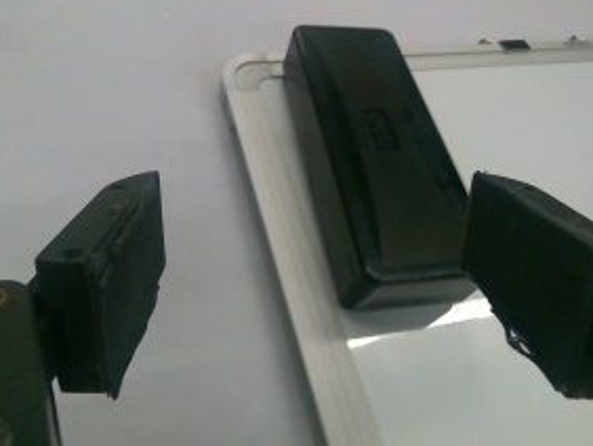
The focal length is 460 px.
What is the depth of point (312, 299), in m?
0.164
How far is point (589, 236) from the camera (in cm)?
7.1
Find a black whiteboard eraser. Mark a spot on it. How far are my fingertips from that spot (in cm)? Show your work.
Where the fingertips would meet: pixel (308, 203), depth ≈ 11.2 cm
Black whiteboard eraser: pixel (390, 196), depth ≈ 15.9 cm
Forward = object depth - fingertip depth = 15.9 - 11.2 = 4.7 cm
Right of the fingertips ≈ 3.3 cm
Down from the fingertips ≈ -0.2 cm
Total distance = √(forward² + right² + down²) = √(4.7² + 3.3² + (-0.2)²) = 5.7 cm
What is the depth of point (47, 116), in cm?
20.3
